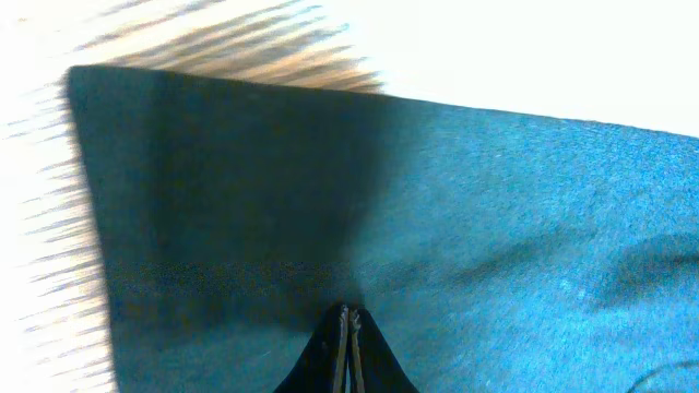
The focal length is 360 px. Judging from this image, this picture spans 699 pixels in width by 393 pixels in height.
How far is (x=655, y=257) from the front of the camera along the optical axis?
9.7cm

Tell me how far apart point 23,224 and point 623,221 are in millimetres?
155

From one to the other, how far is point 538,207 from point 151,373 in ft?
0.39

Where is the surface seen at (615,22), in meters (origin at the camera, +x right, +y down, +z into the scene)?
(0.061, -0.040, 0.080)

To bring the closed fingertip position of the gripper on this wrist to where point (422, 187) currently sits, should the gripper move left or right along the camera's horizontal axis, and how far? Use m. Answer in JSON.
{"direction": "right", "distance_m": 0.019}

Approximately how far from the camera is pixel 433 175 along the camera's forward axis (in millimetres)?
89

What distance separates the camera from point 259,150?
8.4 cm

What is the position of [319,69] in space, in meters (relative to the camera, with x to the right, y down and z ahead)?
(-0.007, -0.029, 0.081)

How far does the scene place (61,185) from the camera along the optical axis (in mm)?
86

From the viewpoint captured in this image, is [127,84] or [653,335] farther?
[653,335]

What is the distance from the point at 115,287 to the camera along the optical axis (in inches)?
3.69

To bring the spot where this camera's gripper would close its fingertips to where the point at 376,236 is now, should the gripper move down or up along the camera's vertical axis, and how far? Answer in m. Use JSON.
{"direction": "up", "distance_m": 0.024}

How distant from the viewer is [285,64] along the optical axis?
80 millimetres

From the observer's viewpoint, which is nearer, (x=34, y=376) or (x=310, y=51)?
(x=310, y=51)

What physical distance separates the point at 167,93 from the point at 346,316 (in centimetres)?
6.8

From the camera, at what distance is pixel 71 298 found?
95 mm

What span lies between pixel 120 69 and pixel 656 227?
0.14 meters

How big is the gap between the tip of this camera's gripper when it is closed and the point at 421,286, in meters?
0.02

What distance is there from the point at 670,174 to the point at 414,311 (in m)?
0.08

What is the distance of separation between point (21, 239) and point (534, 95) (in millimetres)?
133

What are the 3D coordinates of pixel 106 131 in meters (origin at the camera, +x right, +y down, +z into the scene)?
(-0.057, -0.015, 0.082)

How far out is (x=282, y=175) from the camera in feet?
0.28

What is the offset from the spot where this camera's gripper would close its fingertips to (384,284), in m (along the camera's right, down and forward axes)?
(0.010, -0.010, 0.001)

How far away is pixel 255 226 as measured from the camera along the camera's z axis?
9.0 cm

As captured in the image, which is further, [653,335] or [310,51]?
[653,335]
